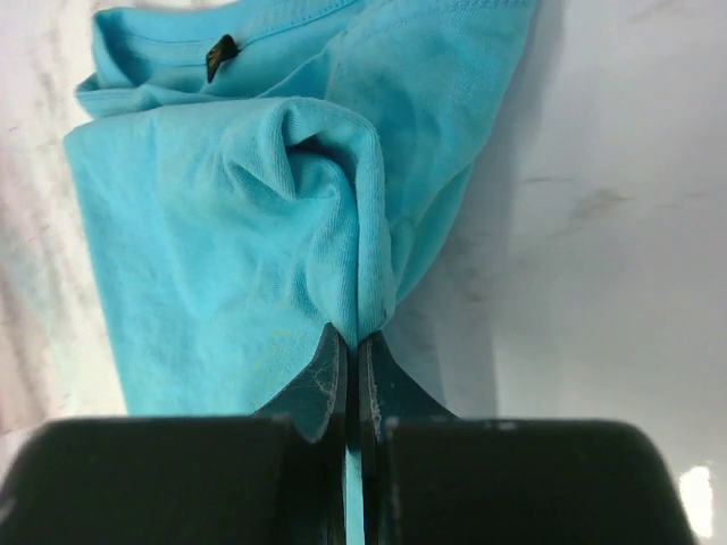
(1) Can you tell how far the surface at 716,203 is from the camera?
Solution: 10.9cm
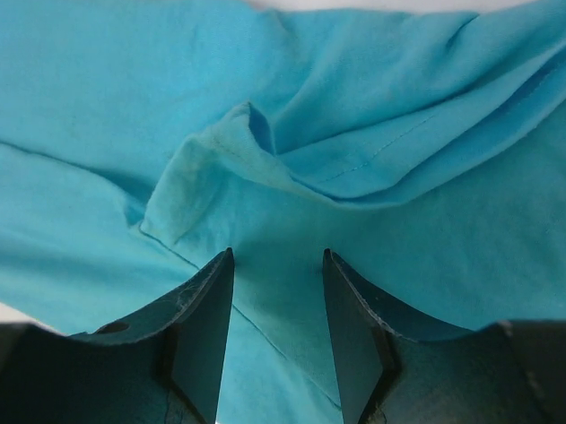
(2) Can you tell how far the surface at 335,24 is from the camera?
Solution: 13.5cm
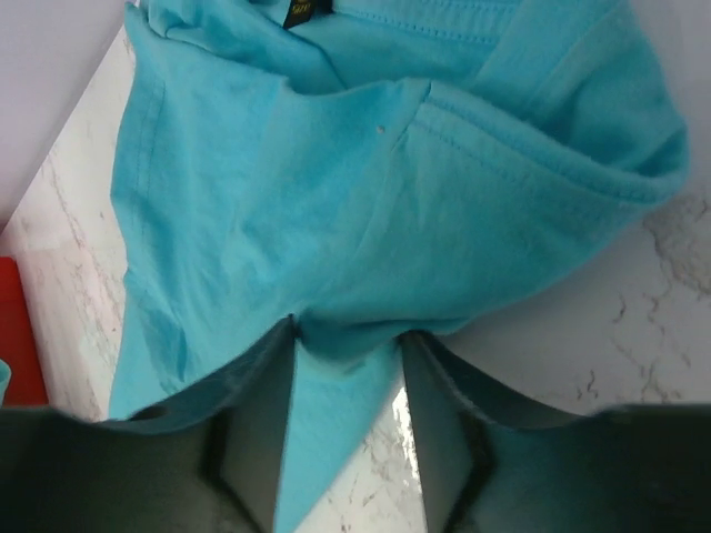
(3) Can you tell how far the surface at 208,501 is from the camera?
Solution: 6.1cm
